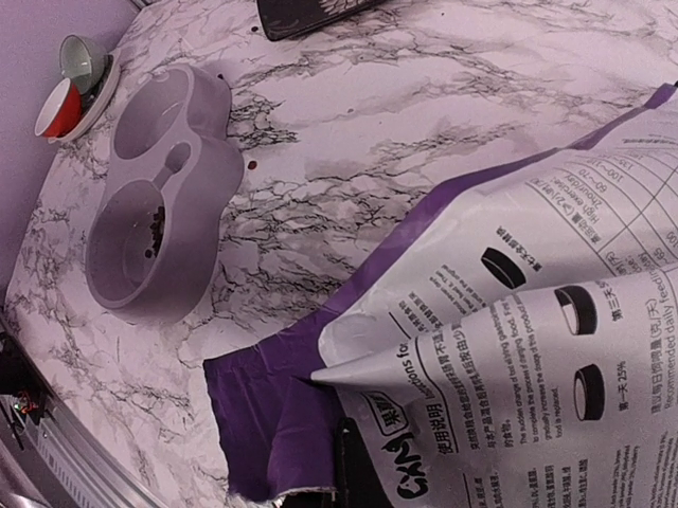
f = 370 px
Depth-wise, how much farther is the spot at pixel (546, 130) than the spot at pixel (545, 333)?
(a) 15.6 inches
(b) 10.1 inches
(c) 4.3 inches
(d) 6.6 inches

d

In terms of distance to the camera, which is greater: the spot at pixel (121, 428) or the spot at pixel (485, 491)?
(a) the spot at pixel (485, 491)
(b) the spot at pixel (121, 428)

b

the depth at the spot at pixel (295, 349)?
(a) 5.4 inches
(b) 1.2 inches
(c) 0.5 inches
(d) 2.5 inches

a

Report the depth value at the spot at pixel (521, 206).
(a) 2.8 inches
(b) 4.1 inches

b

So how far is the spot at pixel (374, 19) from the spot at pixel (545, 333)?
(a) 26.4 inches
(b) 14.9 inches

b

How far away from the viewer does the spot at pixel (374, 19) sit?
(a) 111.2 inches
(b) 13.5 inches
(c) 55.0 inches
(d) 27.2 inches

b

